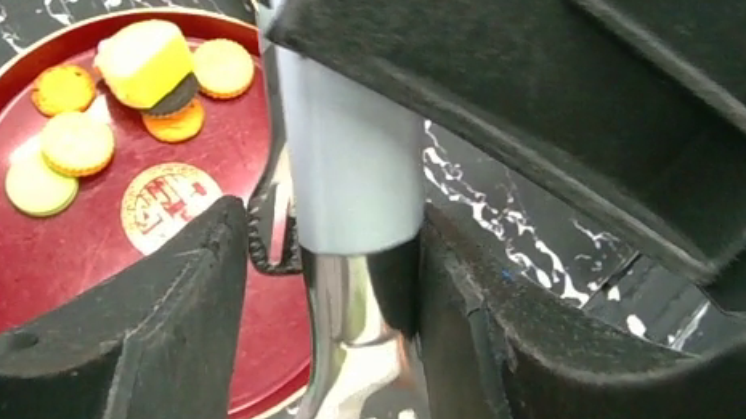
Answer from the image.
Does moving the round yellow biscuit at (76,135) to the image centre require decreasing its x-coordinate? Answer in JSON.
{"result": "no"}

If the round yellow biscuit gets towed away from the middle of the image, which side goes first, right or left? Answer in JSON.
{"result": "left"}

